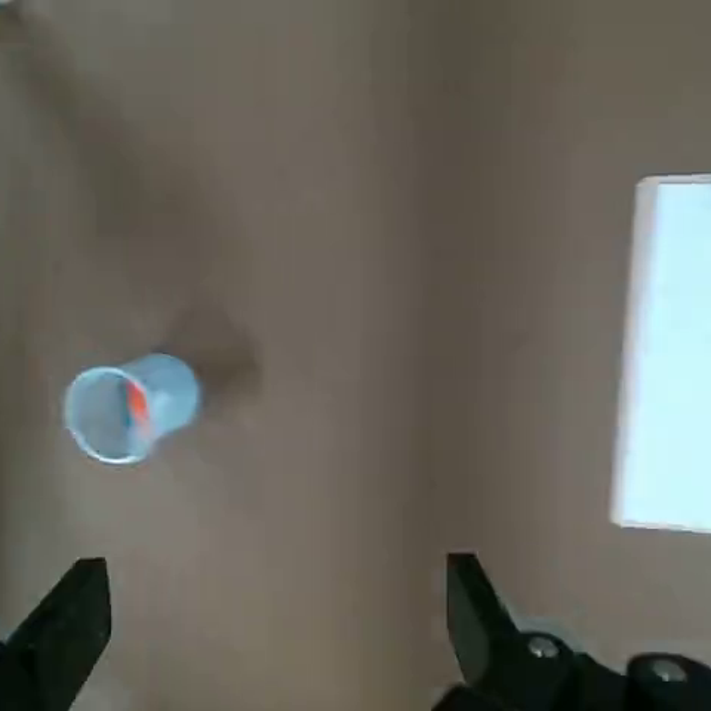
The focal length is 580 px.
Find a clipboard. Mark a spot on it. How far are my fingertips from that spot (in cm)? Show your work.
Where the fingertips would meet: at (283, 558), depth: about 15.6 cm
Clipboard: at (702, 400), depth: about 49.2 cm
Forward = object depth - fingertip depth = 49.2 - 15.6 = 33.6 cm
Right of the fingertips: about 34.4 cm
Down from the fingertips: about -1.8 cm
Distance = sqrt(forward^2 + right^2 + down^2) = sqrt(33.6^2 + 34.4^2 + (-1.8)^2) = 48.1 cm
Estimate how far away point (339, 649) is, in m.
0.608
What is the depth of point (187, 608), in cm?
64.4
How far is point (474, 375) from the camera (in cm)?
53.2
